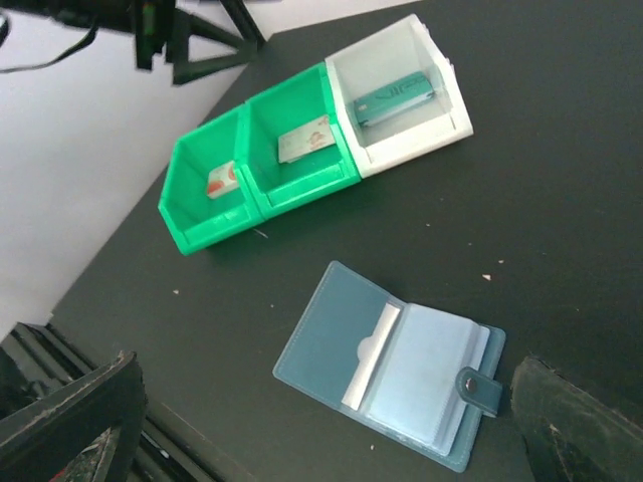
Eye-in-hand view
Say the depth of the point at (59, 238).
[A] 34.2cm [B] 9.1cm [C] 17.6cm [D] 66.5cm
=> [D]
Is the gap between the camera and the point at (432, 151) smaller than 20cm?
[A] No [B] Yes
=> [A]
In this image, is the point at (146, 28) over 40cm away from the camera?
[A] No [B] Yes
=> [A]
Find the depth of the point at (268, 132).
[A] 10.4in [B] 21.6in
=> [B]
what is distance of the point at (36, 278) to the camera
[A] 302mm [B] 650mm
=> [B]
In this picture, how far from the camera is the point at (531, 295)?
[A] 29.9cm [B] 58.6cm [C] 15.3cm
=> [A]
